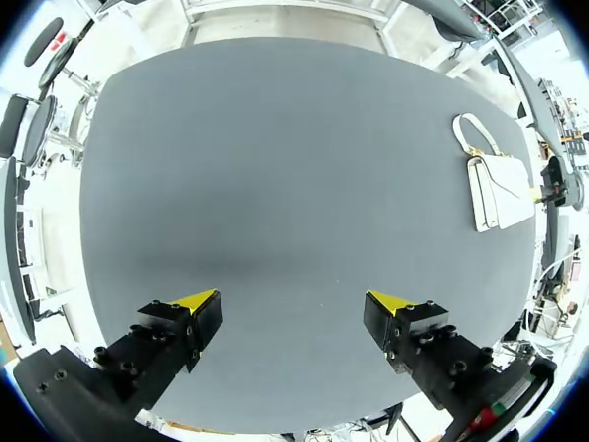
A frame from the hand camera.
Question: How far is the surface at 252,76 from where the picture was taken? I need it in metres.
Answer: 0.241

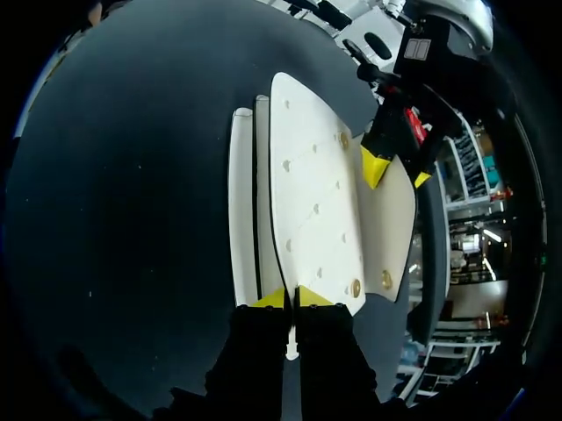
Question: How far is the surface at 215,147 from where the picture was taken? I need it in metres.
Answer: 0.141

